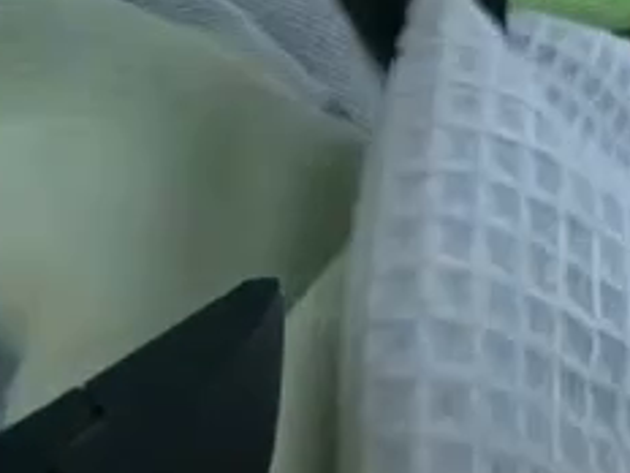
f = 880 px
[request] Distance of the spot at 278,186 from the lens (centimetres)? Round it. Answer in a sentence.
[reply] Along the camera's viewing axis, the spot at 278,186 is 17 cm out.
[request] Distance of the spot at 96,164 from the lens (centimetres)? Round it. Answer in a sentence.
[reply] Along the camera's viewing axis, the spot at 96,164 is 17 cm out.
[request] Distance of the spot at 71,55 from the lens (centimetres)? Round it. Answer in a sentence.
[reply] Along the camera's viewing axis, the spot at 71,55 is 18 cm out.
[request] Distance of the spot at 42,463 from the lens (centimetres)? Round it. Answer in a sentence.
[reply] Along the camera's viewing axis, the spot at 42,463 is 7 cm out.
